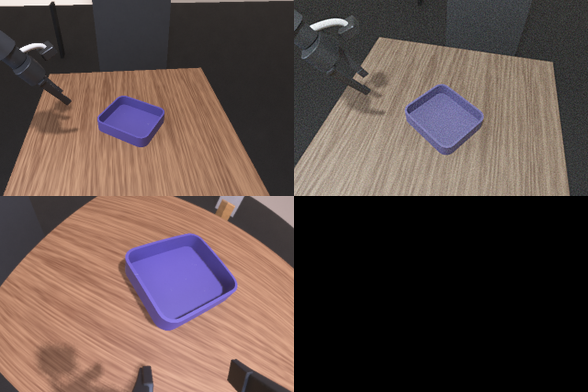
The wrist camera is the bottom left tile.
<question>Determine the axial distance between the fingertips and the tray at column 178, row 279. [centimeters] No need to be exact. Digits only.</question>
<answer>23</answer>
